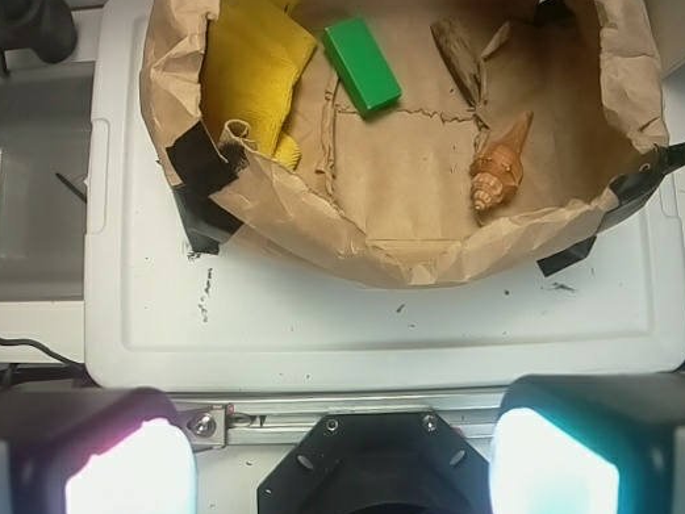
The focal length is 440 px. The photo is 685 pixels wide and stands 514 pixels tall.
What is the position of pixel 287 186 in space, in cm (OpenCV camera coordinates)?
(-2.1, -2.7, 16.6)

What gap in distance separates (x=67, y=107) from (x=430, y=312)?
34.0 cm

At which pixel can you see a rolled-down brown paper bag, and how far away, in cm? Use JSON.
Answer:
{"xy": [358, 250], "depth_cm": 16.3}

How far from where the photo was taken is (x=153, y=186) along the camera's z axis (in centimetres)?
28.8

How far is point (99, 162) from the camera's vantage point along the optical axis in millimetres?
288

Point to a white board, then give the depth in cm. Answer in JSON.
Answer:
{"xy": [320, 325], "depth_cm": 28.1}

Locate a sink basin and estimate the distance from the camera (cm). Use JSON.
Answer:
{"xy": [4, 192], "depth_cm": 36.9}

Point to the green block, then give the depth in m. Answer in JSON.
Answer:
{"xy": [360, 63], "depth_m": 0.281}

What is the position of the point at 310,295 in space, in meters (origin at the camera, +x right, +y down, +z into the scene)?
(-0.020, 0.025, 0.283)

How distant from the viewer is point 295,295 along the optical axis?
0.282m

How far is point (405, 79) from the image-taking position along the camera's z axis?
0.301m

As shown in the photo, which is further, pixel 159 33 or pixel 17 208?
pixel 17 208

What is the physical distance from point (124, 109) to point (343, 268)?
0.723 feet

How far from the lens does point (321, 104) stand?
29.4 centimetres

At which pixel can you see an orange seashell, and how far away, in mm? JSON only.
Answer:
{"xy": [502, 168], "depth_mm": 272}

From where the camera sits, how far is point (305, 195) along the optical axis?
0.541ft

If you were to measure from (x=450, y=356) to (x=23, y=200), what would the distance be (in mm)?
388

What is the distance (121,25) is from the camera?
0.987 feet

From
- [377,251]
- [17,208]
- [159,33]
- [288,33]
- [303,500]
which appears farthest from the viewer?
[17,208]

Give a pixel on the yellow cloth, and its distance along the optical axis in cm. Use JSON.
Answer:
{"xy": [251, 58], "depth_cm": 26.7}

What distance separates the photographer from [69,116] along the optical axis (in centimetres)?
35.9

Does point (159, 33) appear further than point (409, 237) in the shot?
No

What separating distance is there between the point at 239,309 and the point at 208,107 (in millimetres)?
130
